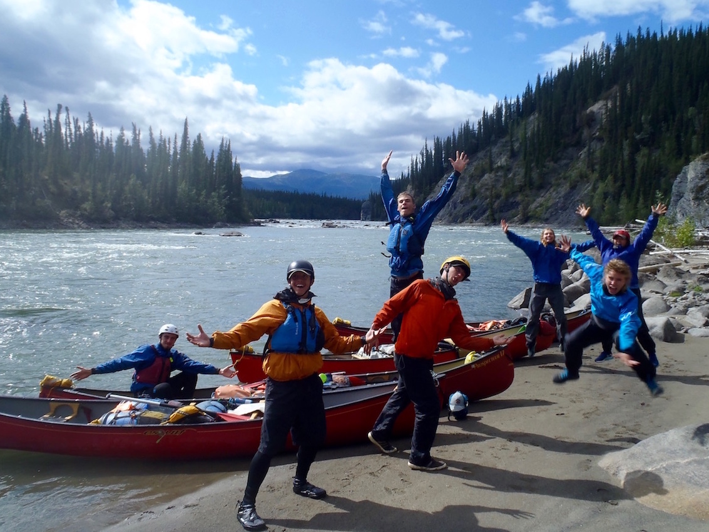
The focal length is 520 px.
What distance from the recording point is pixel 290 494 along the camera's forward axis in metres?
4.86

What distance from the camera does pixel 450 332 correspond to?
193 inches

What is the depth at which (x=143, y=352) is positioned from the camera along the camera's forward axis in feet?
24.7

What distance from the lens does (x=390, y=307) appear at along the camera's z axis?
4.69 meters

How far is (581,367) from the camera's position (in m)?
8.85

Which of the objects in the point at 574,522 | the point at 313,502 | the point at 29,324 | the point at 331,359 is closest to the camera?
the point at 574,522

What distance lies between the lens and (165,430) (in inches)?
237

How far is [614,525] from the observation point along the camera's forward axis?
12.7 feet

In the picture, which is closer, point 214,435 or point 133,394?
point 214,435

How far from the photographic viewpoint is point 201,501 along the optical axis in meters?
5.17

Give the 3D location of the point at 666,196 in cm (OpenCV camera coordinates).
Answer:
(3758, -833, 6322)

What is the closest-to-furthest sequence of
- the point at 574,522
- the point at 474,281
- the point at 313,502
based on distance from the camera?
the point at 574,522 < the point at 313,502 < the point at 474,281

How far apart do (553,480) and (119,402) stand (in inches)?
214

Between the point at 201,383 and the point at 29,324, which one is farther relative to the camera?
the point at 29,324

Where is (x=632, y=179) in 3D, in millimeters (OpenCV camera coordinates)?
(40260, -12520, 75766)

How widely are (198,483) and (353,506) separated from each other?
212 centimetres

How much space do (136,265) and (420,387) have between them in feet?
95.3

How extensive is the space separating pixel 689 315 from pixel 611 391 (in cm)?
634

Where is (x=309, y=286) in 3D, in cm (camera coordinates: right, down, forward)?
(-38, 18, 435)

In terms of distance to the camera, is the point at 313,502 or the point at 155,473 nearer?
the point at 313,502

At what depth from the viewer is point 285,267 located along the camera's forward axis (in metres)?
31.1

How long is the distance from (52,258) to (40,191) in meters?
54.8

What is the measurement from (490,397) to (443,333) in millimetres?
3389
